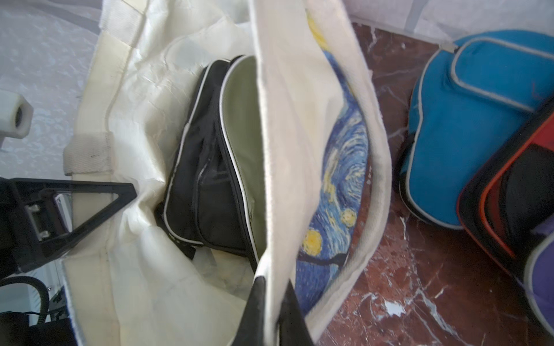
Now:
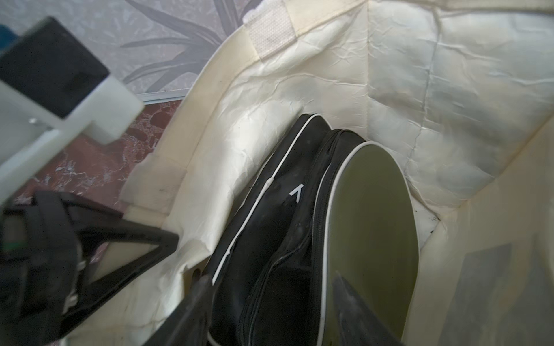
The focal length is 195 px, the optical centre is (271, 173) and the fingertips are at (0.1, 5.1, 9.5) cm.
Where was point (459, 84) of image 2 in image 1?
out of view
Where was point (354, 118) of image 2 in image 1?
[244, 47]
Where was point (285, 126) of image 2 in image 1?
[192, 86]
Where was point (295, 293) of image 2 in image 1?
[222, 191]
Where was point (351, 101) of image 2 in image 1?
[229, 36]
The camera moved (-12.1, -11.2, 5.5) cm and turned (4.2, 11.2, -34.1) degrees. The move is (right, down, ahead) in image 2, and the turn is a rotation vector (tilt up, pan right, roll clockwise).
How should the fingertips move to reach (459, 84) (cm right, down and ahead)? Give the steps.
In image 1: out of view, so can't triangulate
Depth by eye ≈ 14.0 cm
Right of the camera ≈ 13.6 cm
Down from the camera ≈ -6.0 cm
Offset = (right, down, depth) - fingertips = (13.6, -6.0, 14.0) - (0.1, 5.1, 9.5) = (13.5, -11.1, 4.5) cm
Between the fingers? no
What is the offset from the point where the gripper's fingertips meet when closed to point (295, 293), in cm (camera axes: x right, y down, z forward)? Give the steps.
In image 1: (222, 191)
Lens distortion: small
Without the rotation = (222, 191) rotated by (-4.2, -11.2, 34.1) degrees = (175, 162)
Disparity in y = 162 - 293 = -131 px
Pixels from centre = 162 - 173 = -11 px
Depth = (focal length × move down - pixels from centre × move ahead) / disparity = (195 × (-11.2) - (-11) × 5.5) / (-131) = (-2184 - (-60.5)) / (-131) = -2123.5 / (-131) = 16.2 cm
Right of the camera ≈ 2.0 cm
Down from the camera ≈ 9.3 cm
Offset = (right, down, depth) - fingertips = (2.0, 9.3, 16.2) - (0.1, 5.1, 9.5) = (1.9, 4.2, 6.7) cm
Between the fingers? no
